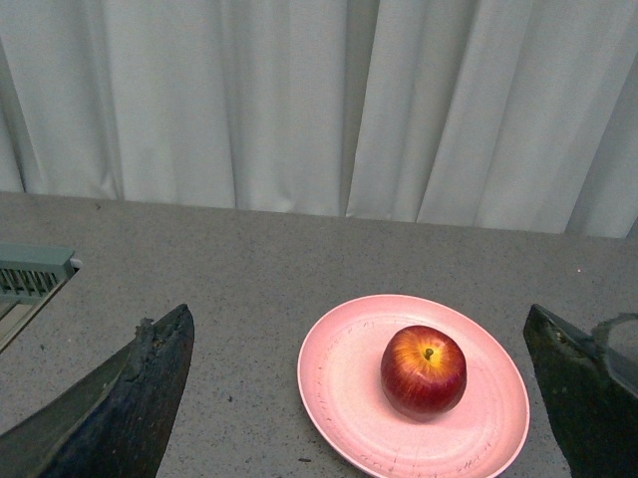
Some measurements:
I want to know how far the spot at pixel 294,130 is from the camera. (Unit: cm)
63.5 centimeters
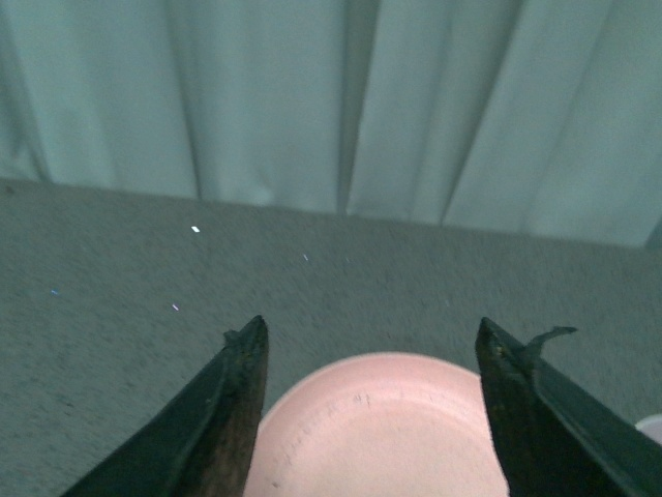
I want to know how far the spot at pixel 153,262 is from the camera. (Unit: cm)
44.9 centimeters
